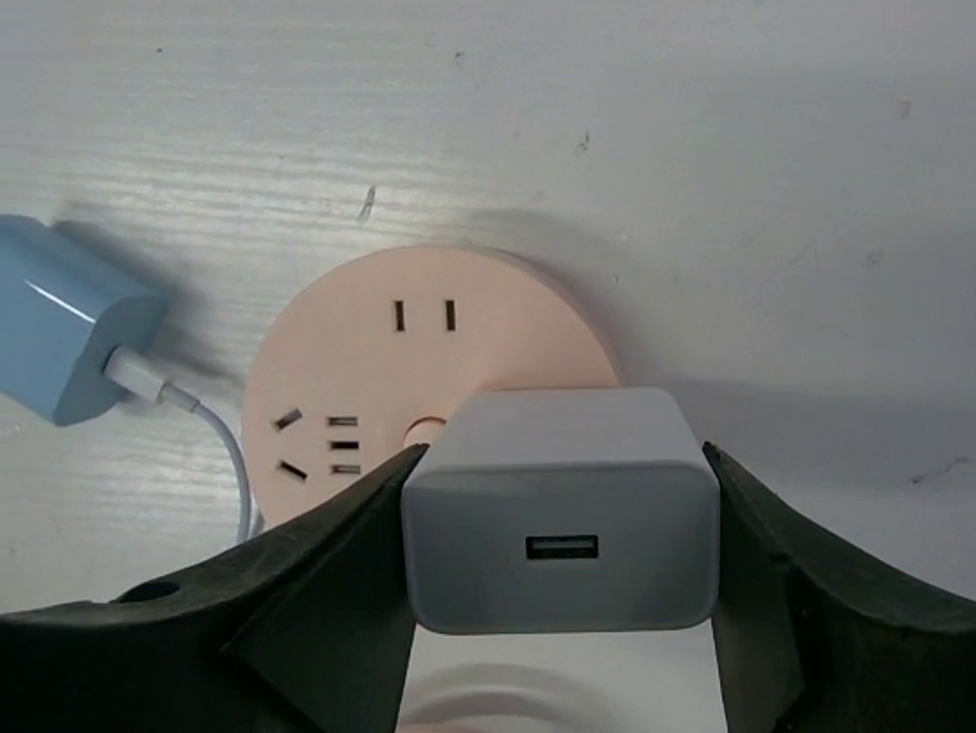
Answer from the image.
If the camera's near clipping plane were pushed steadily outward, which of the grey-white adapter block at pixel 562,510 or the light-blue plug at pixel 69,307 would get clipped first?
the grey-white adapter block
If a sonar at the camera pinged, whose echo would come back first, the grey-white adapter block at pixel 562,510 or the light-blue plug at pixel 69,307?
the grey-white adapter block
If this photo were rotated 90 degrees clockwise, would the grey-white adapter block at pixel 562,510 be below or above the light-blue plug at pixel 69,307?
below
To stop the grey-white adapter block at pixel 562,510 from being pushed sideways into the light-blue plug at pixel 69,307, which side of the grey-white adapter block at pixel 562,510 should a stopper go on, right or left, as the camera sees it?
left
